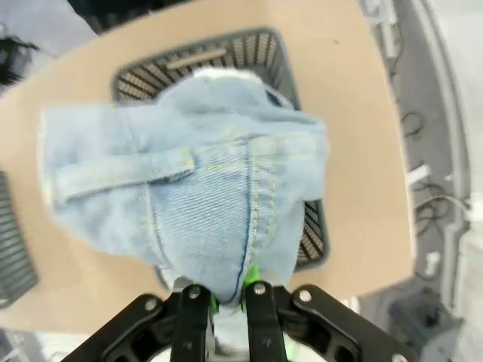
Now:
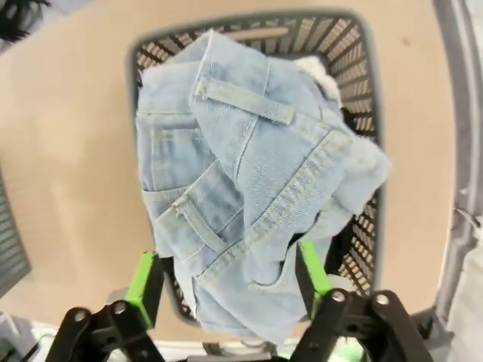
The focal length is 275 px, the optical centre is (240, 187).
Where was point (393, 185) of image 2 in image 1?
[342, 164]
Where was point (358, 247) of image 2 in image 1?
[310, 214]
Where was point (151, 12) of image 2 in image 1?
[127, 50]
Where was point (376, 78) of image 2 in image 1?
[291, 74]
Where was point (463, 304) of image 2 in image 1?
[466, 287]
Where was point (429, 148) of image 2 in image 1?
[370, 127]
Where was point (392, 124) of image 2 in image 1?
[331, 112]
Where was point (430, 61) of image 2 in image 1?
[361, 53]
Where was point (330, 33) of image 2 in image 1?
[259, 47]
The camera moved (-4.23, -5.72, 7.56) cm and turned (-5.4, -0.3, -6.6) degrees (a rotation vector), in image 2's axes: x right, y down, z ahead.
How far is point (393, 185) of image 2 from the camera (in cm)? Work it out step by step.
Match in image 1: (342, 164)
Lens distortion: too large to triangulate
Estimated depth: about 35.2 cm
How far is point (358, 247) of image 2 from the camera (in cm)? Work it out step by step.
Match in image 1: (310, 214)
Lens distortion: too large to triangulate
Estimated depth: about 29.5 cm
